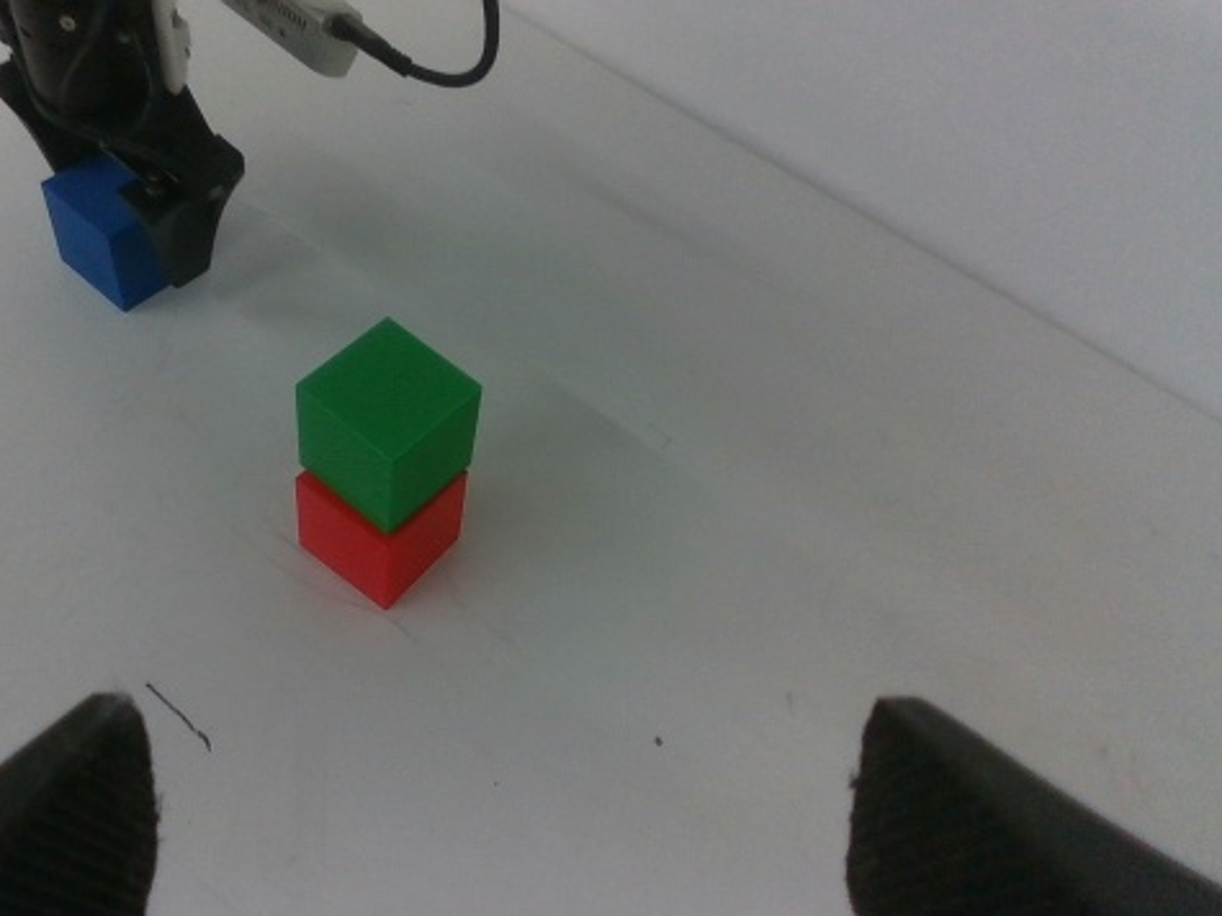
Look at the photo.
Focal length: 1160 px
**Tell me the width of the green cube located at (x=387, y=400) in the real world. Use a full sentence.**
A gripper closing on the green cube located at (x=387, y=400) needs an opening of about 69 millimeters.

